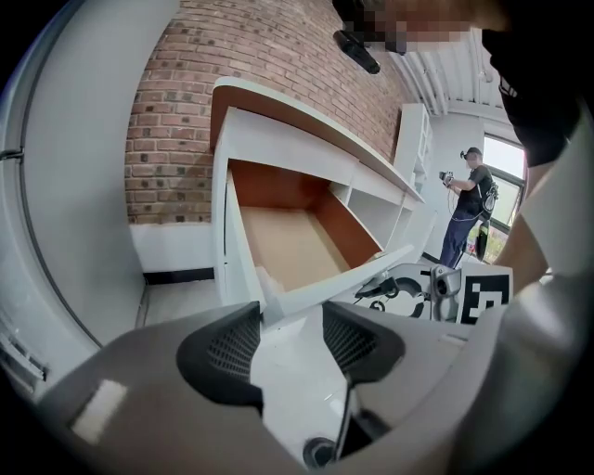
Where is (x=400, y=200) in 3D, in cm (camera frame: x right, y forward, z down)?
(57.1, 63.6, -17.5)

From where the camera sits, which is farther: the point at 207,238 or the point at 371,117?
the point at 371,117

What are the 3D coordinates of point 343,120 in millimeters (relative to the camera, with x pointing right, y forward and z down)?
(383, 870, -872)

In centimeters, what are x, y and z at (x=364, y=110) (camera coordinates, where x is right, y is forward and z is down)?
(62.3, 92.6, -108.9)

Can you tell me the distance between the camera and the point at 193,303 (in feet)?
1.981

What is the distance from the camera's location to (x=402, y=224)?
88.5cm

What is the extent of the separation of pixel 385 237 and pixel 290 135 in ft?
2.499

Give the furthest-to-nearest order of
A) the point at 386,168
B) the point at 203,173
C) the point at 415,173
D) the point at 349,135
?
1. the point at 415,173
2. the point at 203,173
3. the point at 386,168
4. the point at 349,135

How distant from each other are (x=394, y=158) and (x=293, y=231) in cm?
176.7

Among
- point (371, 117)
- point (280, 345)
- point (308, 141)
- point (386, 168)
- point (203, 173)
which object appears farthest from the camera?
point (371, 117)

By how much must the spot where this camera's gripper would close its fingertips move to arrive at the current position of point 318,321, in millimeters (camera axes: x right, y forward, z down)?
(119, 531, 398)

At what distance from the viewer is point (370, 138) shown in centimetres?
110.1

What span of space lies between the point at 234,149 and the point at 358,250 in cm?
33.4

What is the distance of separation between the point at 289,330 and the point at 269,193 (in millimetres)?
558

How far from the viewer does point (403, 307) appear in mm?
779

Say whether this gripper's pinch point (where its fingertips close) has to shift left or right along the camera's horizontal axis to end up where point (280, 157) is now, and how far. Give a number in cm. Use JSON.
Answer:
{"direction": "left", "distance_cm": 3.1}

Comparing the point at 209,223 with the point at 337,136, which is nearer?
the point at 337,136

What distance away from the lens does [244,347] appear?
2.86 inches

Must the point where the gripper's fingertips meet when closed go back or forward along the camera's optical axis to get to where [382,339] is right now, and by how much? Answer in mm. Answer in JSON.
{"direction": "back", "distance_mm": 65}

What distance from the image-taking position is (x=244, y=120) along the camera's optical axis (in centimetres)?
17.4

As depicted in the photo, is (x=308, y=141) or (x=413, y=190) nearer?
(x=308, y=141)

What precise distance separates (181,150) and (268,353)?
975mm

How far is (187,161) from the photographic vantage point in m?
0.529

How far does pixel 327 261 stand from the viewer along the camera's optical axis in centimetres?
34.4

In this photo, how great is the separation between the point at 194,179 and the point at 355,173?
2.313 feet

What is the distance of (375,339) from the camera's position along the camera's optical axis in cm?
4.8

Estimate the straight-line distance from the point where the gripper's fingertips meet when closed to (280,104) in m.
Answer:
0.229
